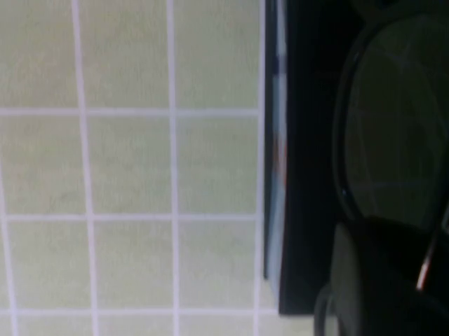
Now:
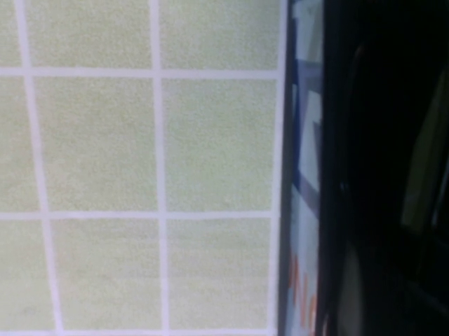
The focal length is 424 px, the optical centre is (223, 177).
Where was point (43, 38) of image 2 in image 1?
out of view
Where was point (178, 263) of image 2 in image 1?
[185, 156]
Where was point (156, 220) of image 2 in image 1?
[169, 118]
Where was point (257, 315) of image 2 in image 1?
[249, 202]
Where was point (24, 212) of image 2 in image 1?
[66, 110]
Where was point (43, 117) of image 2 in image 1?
[84, 32]
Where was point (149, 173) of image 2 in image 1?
[164, 78]
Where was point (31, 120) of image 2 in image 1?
[74, 35]
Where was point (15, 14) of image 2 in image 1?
out of view
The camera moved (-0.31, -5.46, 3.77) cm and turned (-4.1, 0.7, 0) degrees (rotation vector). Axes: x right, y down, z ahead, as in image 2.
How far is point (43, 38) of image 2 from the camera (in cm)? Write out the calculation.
Same point in image 1: out of view, so can't triangulate
Depth ≈ 13.1 cm
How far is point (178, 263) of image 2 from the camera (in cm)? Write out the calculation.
Same point in image 1: (185, 156)
Lens distortion: small
Corrected for the turn = (185, 156) rotated by (4.1, -0.7, 0) degrees = (180, 125)
Shift in y = 125 - 263 = -138 px
Pixels from centre = 125 - 177 = -52 px
Depth = (focal length × move down - pixels from centre × move ahead) / shift = (424 × (-5.46) - (-52) × 3.77) / (-138) = (-2315.04 - (-196.04)) / (-138) = -2119 / (-138) = 15.4 cm
